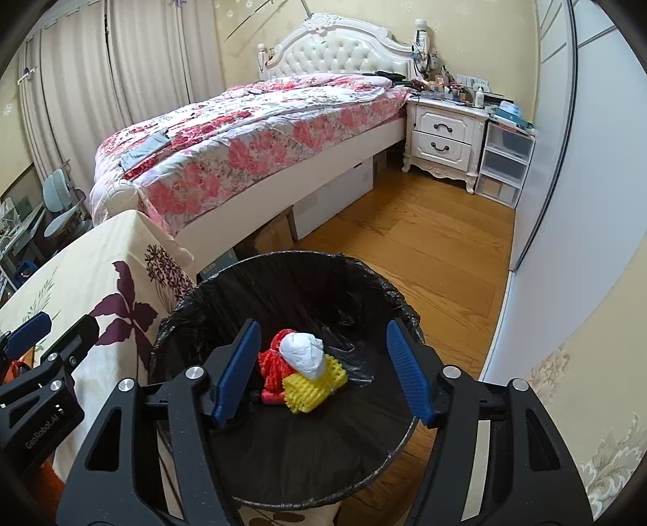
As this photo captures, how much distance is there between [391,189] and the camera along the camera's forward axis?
147.4 cm

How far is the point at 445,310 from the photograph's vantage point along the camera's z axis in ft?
2.775

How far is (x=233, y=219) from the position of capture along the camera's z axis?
0.776 m

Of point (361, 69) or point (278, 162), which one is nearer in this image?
point (278, 162)

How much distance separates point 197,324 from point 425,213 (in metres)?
1.282

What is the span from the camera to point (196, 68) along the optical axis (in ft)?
6.517

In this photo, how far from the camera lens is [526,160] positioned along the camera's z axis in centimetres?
105.1

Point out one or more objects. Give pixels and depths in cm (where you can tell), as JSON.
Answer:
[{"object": "red net", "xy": [275, 360]}, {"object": "black-lined trash bin", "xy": [283, 259], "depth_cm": 29.5}, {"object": "pale wall", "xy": [593, 364]}, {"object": "white nightstand", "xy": [445, 130], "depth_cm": 125.2}, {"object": "yellow foam net", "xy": [313, 384]}, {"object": "small red bottle", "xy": [269, 397], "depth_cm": 25.2}]

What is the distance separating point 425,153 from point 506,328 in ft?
3.993

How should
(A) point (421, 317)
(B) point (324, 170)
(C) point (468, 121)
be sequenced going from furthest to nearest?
(C) point (468, 121)
(B) point (324, 170)
(A) point (421, 317)

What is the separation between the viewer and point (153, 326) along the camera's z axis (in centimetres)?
23.6

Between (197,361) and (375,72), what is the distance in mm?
1982

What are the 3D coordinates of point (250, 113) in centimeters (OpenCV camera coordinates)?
(-25.9, -51.9, 74.2)

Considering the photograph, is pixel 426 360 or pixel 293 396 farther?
pixel 293 396

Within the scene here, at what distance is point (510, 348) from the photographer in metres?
0.548

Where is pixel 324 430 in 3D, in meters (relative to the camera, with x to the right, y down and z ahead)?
(-0.001, 0.181, 0.223)

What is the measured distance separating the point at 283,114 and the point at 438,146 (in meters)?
1.062

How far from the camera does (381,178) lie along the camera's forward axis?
1.589m
